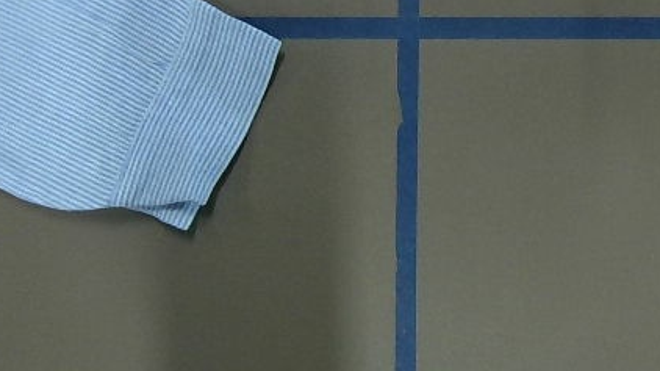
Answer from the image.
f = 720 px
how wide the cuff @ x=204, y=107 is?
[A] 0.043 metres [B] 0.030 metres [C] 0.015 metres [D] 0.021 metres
[A]
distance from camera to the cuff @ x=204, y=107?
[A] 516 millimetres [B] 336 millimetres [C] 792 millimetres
[B]
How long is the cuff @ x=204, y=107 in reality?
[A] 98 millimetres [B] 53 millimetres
[A]
